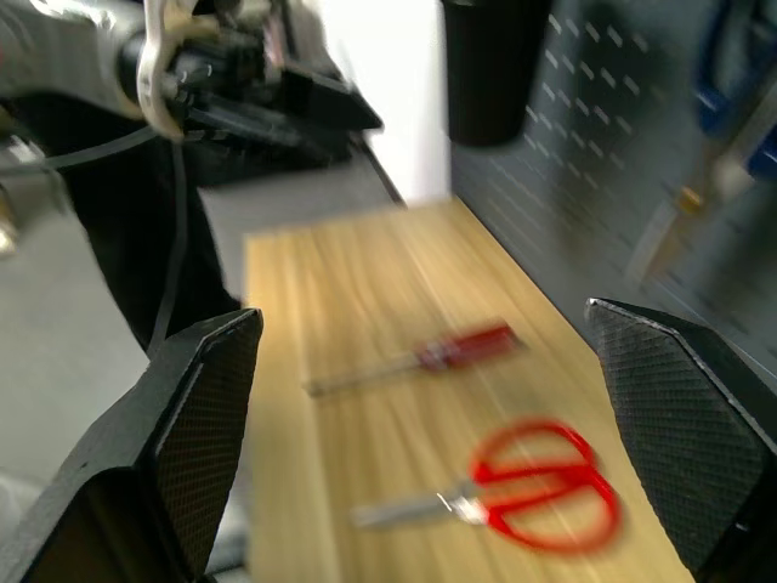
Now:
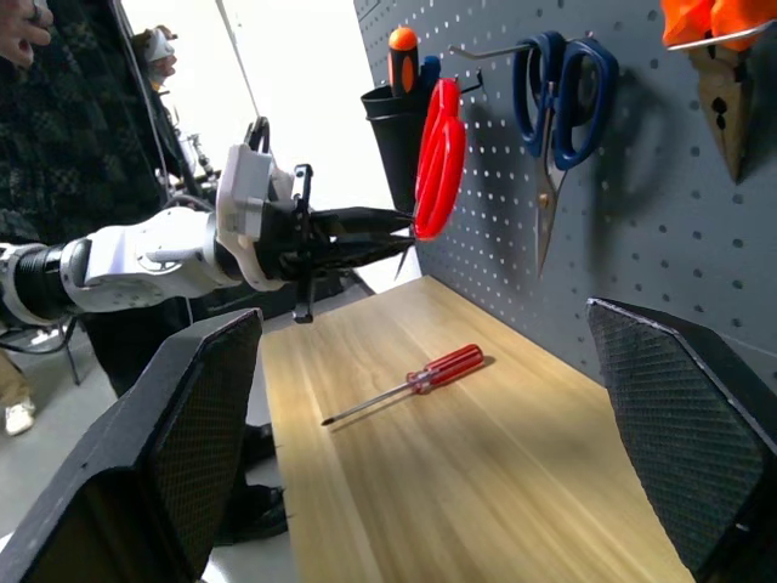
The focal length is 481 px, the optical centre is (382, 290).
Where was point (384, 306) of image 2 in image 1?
[399, 228]
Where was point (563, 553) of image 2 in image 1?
out of view
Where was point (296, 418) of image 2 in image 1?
[276, 360]
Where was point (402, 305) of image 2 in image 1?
[421, 232]
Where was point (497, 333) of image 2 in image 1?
[533, 306]
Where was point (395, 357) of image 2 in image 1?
[404, 307]
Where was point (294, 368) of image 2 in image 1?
[281, 288]
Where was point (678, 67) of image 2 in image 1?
out of view
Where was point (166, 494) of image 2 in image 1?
on the gripper
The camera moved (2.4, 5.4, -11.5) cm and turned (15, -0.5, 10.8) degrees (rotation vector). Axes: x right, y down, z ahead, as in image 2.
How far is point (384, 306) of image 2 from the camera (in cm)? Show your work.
Same point in image 1: (399, 228)
Lens distortion: small
Without the rotation = (399, 228) rotated by (-15, 0.5, -10.8) degrees = (403, 351)
Parallax in y = 351 - 306 = 45 px
Pixels from centre = 351 - 290 = 61 px
Depth = (focal length * move down - pixels from centre * move ahead) / parallax = (481 * 5.4 - 61 * (-11.5)) / 45 = (2597.4 - (-701.5)) / 45 = 3298.9 / 45 = 73.3 cm
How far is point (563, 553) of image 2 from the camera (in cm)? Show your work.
Same point in image 1: out of view, so can't triangulate
Depth ~ 28.6 cm
